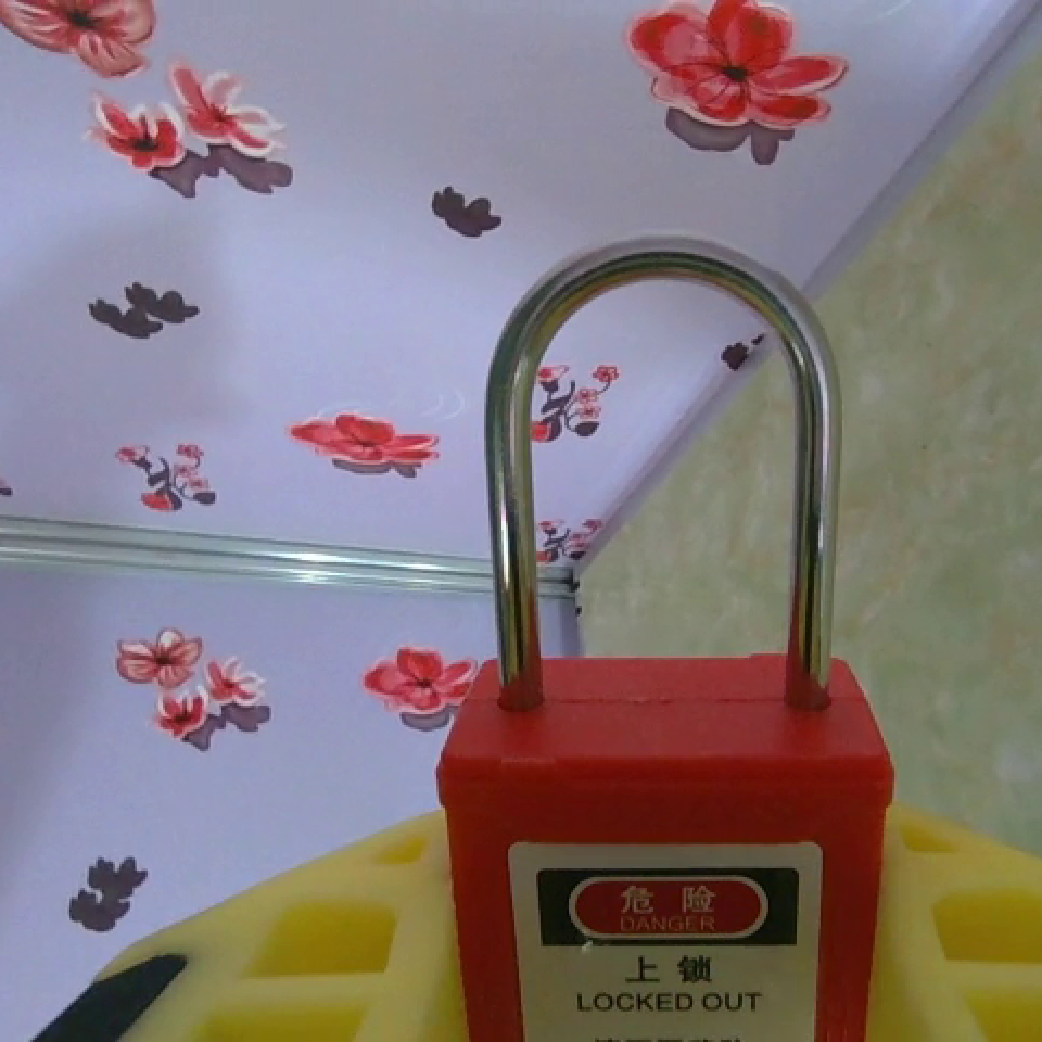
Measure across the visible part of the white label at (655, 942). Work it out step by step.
Physical size ≈ 2.6 cm
Edge pixels: (517, 942), (817, 942)
Size in the image = 817 − 517 = 300 px
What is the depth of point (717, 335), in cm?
63.3
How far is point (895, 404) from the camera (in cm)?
46.7
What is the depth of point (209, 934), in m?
0.066
